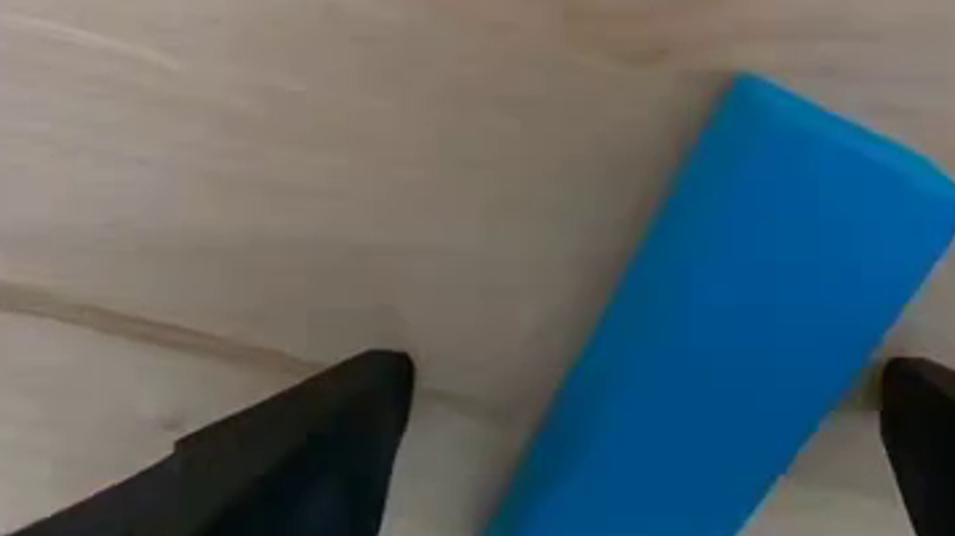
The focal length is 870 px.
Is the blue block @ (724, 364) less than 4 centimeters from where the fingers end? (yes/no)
yes
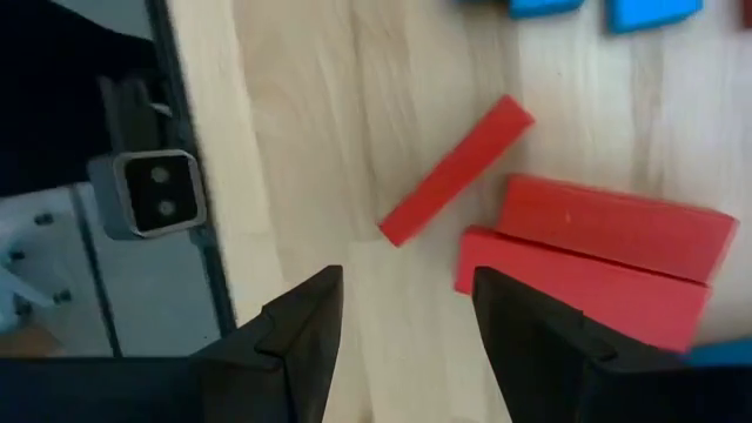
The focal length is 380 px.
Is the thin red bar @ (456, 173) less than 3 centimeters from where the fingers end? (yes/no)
no
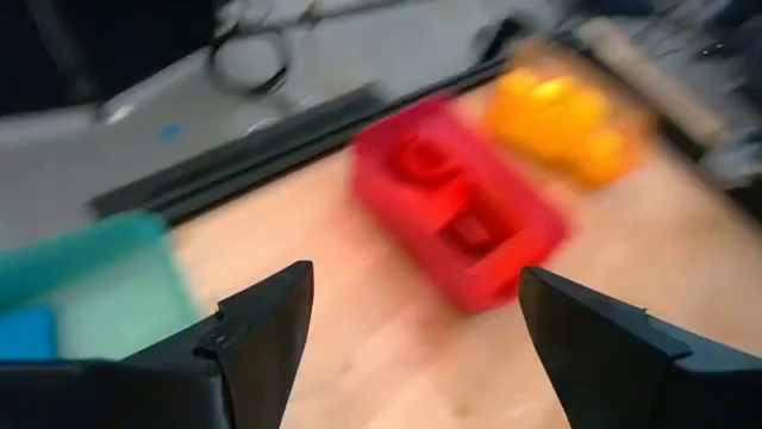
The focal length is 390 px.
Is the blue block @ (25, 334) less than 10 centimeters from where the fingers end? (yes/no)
no
